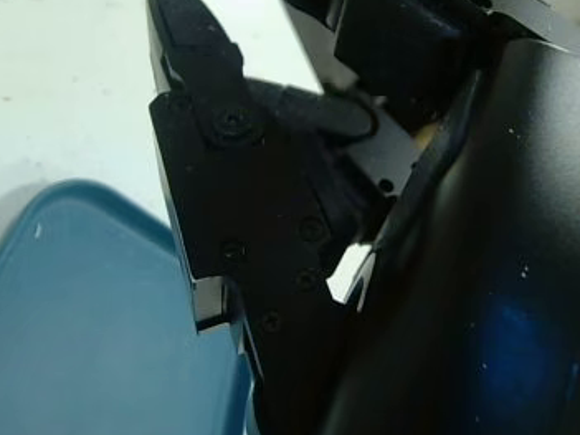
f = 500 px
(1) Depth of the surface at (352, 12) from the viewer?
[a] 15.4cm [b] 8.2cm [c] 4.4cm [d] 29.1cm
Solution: b
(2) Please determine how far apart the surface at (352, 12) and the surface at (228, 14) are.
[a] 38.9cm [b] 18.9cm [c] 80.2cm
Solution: a
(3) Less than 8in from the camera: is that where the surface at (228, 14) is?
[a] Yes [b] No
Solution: b
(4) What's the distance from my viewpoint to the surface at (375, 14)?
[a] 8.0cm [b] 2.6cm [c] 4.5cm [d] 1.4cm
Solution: a
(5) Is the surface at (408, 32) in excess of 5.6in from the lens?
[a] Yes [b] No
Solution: b
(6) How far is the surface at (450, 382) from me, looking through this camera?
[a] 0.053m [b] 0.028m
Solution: a
